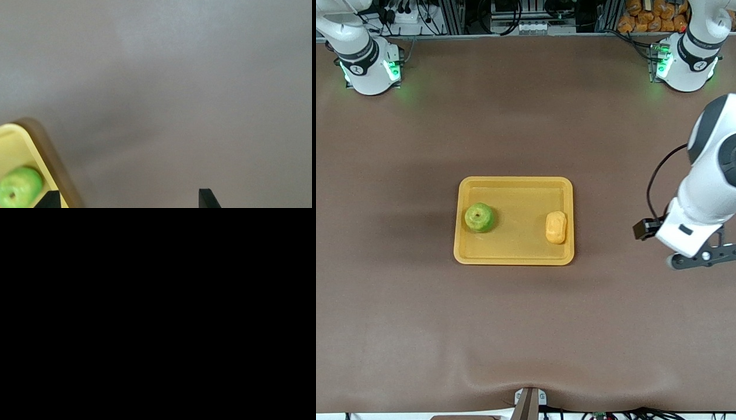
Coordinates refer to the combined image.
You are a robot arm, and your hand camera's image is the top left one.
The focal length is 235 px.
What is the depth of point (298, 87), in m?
0.441
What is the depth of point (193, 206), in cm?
51.9
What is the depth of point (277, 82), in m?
0.440
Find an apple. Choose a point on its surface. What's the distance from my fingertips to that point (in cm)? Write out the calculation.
Where the fingertips would meet: at (130, 193), depth ≈ 16.4 cm
Apple: at (19, 187), depth ≈ 44.5 cm
Ahead = object depth - fingertip depth = 44.5 - 16.4 = 28.1 cm
Right of the fingertips ≈ -23.1 cm
Down from the fingertips ≈ 9.2 cm
Total distance = √(ahead² + right² + down²) = √(28.1² + (-23.1)² + 9.2²) = 37.5 cm
